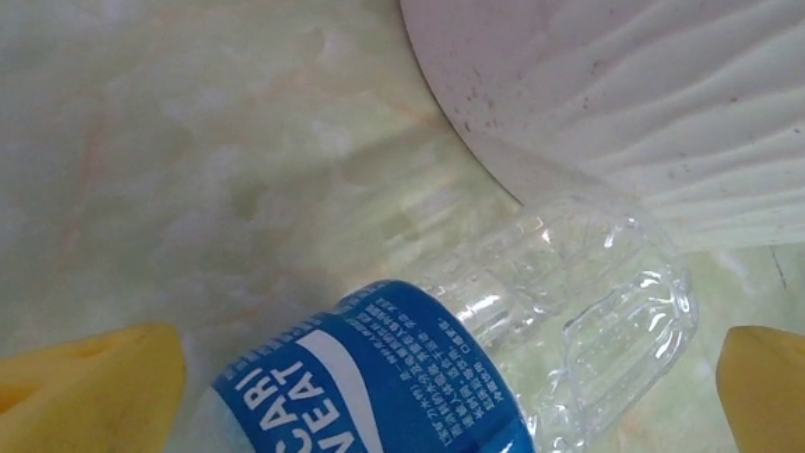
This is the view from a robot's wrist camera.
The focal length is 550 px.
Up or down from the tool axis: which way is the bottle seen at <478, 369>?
down

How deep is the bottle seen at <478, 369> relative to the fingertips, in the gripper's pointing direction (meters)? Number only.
0.006

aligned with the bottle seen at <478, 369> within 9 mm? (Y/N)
N

